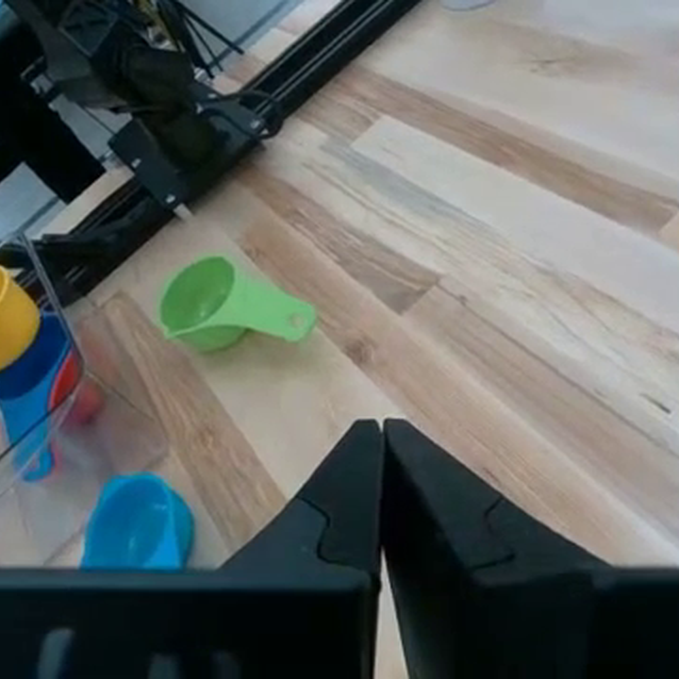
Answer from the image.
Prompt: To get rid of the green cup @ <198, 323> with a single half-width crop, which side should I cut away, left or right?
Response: left

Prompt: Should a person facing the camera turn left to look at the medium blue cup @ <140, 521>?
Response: no

